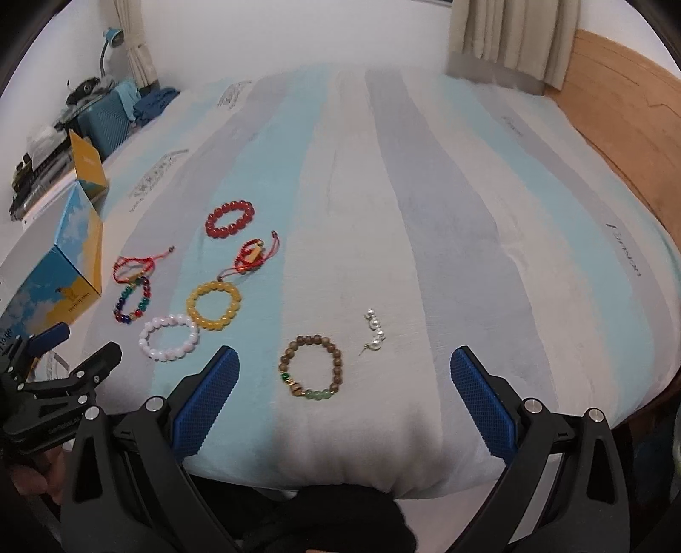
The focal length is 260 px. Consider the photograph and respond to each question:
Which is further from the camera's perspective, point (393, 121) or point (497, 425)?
point (393, 121)

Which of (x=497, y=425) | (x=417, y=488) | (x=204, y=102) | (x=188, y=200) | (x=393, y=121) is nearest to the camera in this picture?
(x=497, y=425)

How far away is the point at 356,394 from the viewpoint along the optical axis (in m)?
0.211

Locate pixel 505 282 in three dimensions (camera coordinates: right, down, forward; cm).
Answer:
(19.5, 0.7, 27.9)

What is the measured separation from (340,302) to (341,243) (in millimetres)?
79

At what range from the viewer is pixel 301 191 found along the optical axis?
376 millimetres

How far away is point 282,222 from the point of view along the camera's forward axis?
33.3 centimetres

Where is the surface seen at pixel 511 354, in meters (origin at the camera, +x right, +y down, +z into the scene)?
(0.173, 0.082, 0.227)

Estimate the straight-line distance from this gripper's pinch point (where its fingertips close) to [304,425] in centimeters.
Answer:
11.8

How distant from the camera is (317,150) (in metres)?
0.469

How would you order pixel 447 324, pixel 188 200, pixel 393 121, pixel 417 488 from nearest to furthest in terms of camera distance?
pixel 417 488
pixel 447 324
pixel 188 200
pixel 393 121

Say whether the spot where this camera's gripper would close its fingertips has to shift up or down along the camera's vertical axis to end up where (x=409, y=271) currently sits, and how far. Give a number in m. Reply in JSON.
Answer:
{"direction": "up", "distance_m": 0.042}

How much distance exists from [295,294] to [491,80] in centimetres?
139.1

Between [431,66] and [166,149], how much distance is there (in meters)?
1.138

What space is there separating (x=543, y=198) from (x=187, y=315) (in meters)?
0.618

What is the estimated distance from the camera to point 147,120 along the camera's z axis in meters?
0.765

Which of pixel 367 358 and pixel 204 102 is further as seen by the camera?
pixel 204 102

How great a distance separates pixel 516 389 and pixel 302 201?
35.9 cm

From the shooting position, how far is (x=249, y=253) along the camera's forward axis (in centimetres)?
29.1

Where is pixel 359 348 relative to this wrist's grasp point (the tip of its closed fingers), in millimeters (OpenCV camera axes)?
(10, 30, 107)

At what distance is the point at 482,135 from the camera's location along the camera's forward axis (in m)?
0.563

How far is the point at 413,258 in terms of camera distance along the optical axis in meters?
0.296

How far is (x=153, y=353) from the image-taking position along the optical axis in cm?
21.6

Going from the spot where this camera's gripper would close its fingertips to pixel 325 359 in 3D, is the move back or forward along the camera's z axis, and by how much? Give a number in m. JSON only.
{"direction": "forward", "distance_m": 0.100}

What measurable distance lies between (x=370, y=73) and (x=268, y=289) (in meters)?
1.042

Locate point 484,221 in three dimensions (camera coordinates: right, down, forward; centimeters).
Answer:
(20.1, -8.1, 34.0)

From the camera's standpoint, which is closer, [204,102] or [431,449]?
[431,449]
